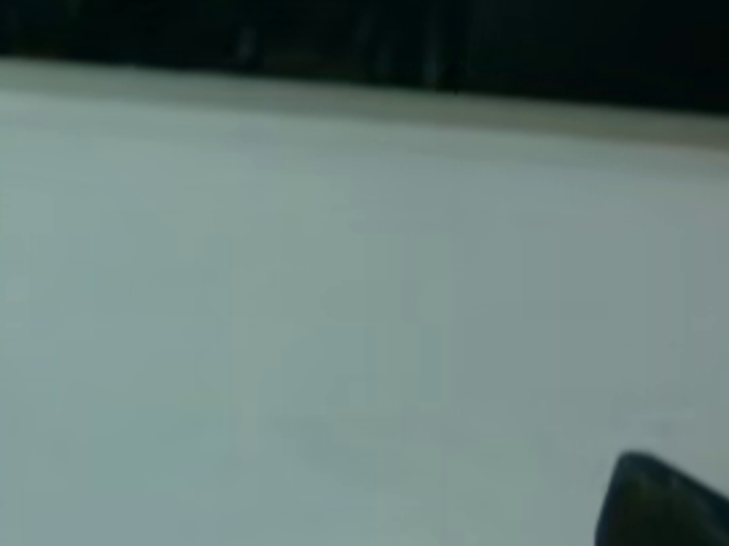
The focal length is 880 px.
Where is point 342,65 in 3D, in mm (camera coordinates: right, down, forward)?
(-14, -130, 550)

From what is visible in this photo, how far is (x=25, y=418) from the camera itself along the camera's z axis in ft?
1.907

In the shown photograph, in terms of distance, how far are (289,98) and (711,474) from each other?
435 mm

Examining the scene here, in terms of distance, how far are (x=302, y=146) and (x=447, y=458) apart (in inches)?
10.31

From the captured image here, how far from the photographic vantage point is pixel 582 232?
0.634 m

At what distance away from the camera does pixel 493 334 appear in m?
0.647

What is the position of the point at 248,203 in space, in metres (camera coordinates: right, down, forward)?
(-0.076, -0.045, 0.566)

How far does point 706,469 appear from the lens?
2.396 feet

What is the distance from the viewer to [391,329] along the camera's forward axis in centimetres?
62.7

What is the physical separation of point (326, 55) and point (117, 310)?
21.6 centimetres

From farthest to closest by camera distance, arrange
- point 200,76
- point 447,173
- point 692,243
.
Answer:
point 692,243 > point 447,173 > point 200,76

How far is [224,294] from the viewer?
586 millimetres

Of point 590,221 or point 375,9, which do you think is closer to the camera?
point 375,9

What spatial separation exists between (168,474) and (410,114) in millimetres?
304

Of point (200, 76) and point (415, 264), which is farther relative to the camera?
point (415, 264)

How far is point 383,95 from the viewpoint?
1.850ft

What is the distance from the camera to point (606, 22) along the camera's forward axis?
1.906ft

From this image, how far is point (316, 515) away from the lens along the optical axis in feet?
2.192

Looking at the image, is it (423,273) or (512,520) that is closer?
(423,273)

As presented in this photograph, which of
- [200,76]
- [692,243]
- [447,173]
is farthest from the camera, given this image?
[692,243]

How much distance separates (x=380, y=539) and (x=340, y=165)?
0.962ft

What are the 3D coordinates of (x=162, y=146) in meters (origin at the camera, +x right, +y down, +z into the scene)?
(-0.127, -0.080, 0.537)

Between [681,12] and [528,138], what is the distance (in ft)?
0.394
